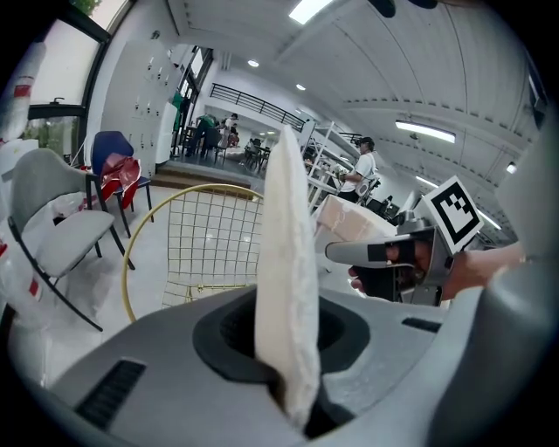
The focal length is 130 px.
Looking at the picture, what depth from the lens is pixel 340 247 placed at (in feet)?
0.49

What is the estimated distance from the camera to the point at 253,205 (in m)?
2.26

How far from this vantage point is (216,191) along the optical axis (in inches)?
82.40

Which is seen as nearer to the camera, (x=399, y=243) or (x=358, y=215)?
(x=399, y=243)

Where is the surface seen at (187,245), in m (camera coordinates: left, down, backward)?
(0.821, 0.223, -1.039)

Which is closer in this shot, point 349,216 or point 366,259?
point 366,259

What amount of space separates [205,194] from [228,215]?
672mm

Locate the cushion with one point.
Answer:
[288, 254]

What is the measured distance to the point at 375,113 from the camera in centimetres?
222.6

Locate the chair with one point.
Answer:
(128, 169)

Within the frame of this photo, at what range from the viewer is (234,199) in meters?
2.21

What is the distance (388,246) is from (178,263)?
1175 mm

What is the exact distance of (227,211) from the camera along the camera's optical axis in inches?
70.50

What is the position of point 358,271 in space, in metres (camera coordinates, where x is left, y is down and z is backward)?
(-0.109, 0.069, -0.157)

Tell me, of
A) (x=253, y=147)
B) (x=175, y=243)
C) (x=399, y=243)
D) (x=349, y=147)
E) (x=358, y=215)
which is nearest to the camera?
(x=399, y=243)

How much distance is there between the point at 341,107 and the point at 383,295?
13.444 ft

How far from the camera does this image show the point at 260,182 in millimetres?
2896

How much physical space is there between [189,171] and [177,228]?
146.1 centimetres

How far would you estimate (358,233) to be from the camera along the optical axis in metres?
0.64
